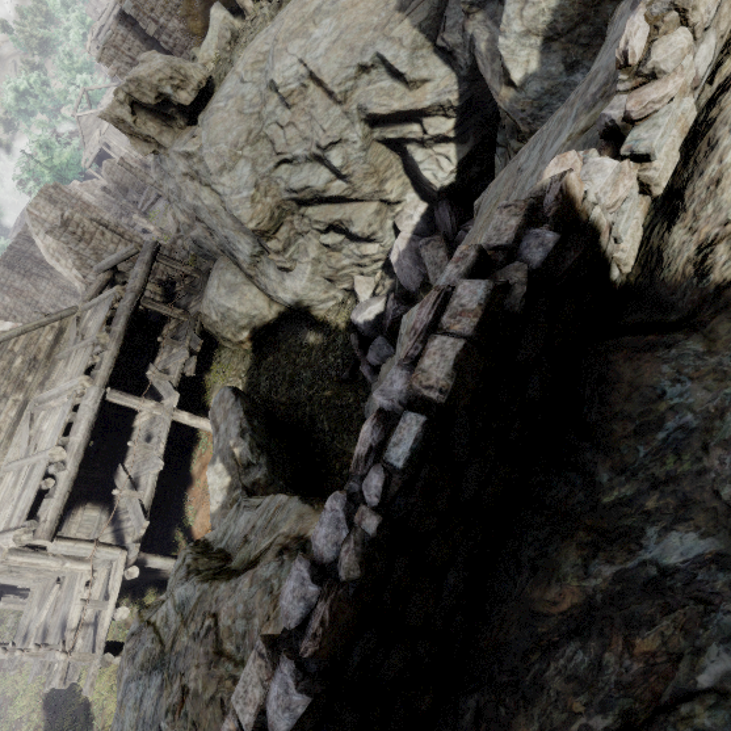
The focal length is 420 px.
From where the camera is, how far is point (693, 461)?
4.87 feet

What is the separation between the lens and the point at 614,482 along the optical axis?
1638mm

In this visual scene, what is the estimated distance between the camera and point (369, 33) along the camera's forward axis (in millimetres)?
8297

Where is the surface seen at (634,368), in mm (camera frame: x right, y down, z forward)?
(1058, 9, 1667)

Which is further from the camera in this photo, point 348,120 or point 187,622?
point 348,120

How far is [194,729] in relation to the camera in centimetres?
248

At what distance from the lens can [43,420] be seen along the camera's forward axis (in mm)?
12895

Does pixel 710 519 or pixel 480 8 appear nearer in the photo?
pixel 710 519

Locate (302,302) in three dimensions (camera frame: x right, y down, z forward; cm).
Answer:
(-197, -196, 1299)

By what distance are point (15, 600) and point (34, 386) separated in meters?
15.0

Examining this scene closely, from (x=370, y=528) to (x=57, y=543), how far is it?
13300 mm

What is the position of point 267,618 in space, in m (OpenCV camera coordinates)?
(-0.58, 1.48, 2.46)

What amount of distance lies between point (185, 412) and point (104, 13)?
50638mm

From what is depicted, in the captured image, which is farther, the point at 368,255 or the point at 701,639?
the point at 368,255

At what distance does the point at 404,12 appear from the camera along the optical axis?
795 centimetres

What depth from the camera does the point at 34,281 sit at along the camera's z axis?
36124 millimetres

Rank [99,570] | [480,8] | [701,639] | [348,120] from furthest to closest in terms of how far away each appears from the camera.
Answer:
[99,570] > [348,120] > [480,8] > [701,639]

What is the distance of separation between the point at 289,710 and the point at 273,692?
0.25 ft

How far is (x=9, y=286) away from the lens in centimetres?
3453

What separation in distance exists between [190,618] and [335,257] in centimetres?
1008

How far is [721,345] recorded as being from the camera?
1518mm

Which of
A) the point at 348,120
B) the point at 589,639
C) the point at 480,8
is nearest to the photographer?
the point at 589,639

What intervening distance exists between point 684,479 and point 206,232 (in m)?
16.5
